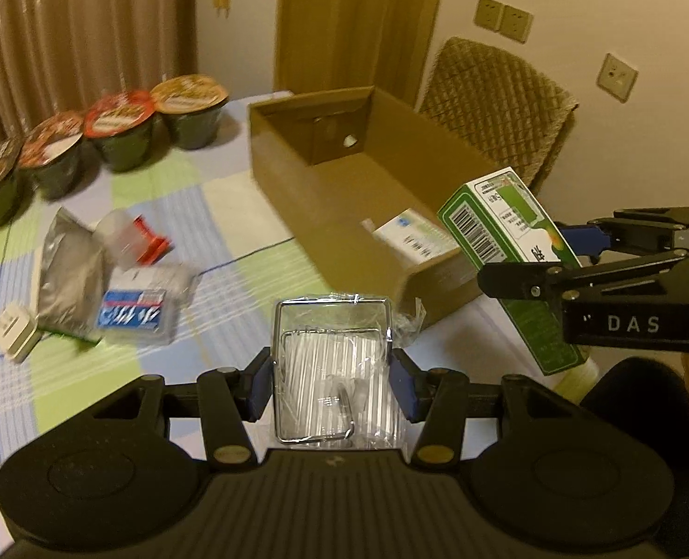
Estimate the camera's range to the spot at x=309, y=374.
13.3 cm
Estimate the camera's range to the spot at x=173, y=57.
108.1 cm
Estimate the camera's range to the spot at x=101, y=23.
77.9 cm
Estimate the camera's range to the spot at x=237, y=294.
36.0 cm
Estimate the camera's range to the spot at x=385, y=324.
13.6 cm
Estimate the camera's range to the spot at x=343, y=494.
5.1 cm
